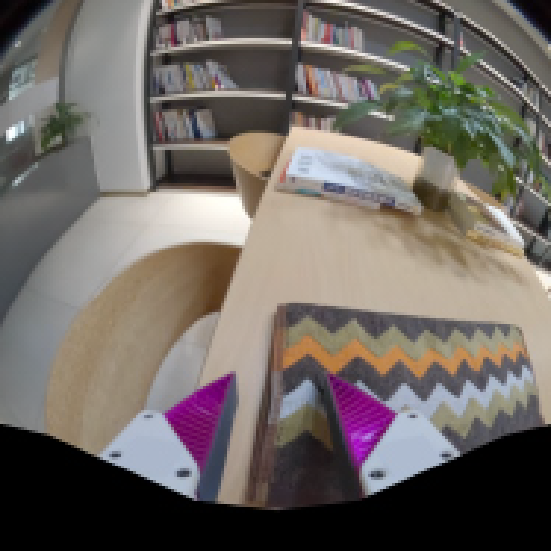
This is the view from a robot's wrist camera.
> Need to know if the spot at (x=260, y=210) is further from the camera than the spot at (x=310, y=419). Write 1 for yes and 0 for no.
1
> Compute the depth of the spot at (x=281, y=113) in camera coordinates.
166.9 cm
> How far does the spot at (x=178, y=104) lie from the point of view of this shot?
165.1 cm
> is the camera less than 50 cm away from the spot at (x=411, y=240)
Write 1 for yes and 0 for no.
1
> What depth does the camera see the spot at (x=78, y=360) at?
21.3 cm
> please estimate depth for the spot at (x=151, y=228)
156.6 cm
